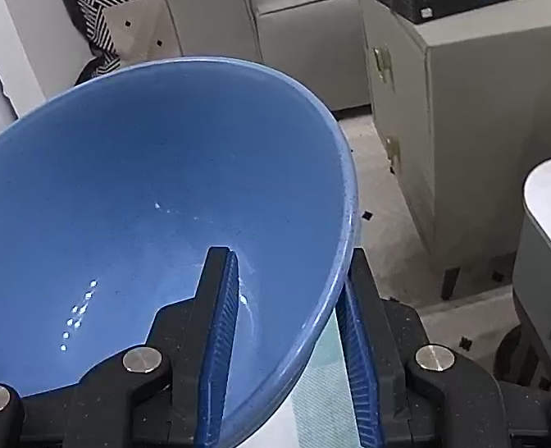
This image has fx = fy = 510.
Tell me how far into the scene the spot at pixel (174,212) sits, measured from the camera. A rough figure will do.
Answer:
205 millimetres
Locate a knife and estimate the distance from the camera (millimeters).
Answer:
no knife in view
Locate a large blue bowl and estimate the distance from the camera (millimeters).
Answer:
(129,213), 209 millimetres
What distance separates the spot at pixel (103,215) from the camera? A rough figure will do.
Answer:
208 millimetres
